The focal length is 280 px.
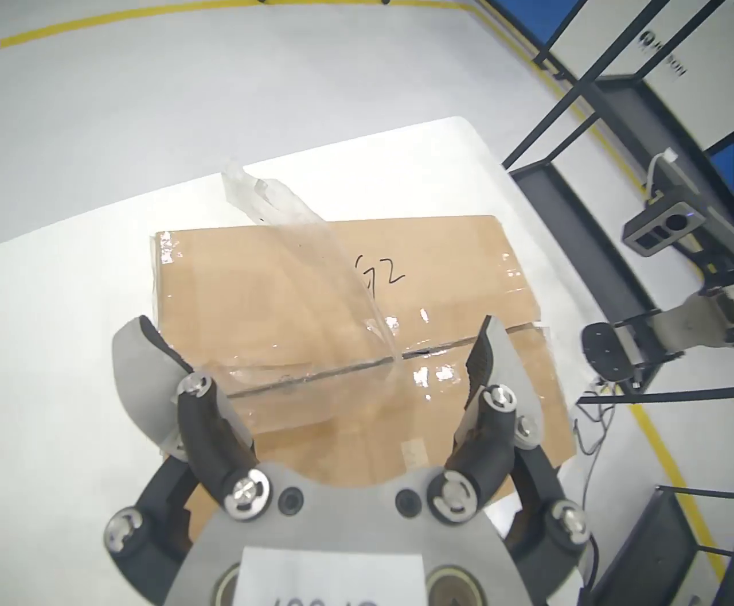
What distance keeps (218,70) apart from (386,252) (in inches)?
66.14

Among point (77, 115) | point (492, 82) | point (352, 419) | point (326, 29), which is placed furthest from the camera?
point (492, 82)

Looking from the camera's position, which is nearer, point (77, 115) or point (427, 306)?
point (427, 306)

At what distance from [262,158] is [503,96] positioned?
1803mm

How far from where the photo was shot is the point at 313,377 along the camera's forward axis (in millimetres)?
183

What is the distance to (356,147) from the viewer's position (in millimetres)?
481

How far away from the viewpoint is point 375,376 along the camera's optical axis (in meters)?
0.194

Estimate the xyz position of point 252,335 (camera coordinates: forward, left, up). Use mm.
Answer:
(182, 65, -18)

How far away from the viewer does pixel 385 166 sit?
489mm

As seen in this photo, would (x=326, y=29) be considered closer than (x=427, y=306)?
No

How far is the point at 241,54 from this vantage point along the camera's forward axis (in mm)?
1351

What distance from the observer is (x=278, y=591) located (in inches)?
1.66

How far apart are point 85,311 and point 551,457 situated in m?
0.491

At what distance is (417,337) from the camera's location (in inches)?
8.40

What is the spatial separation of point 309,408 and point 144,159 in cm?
134.1

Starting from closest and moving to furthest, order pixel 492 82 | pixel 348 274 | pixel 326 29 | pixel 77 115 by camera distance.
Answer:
1. pixel 348 274
2. pixel 77 115
3. pixel 326 29
4. pixel 492 82

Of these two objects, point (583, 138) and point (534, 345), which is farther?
point (583, 138)

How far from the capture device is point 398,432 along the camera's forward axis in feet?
0.616

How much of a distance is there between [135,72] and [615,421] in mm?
2807

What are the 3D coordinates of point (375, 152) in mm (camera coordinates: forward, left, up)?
(492, -45, 283)

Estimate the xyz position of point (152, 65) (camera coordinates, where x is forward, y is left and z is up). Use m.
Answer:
(1.191, 0.939, 1.150)

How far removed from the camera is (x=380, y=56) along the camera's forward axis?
1634 mm

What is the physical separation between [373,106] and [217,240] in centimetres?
168.5
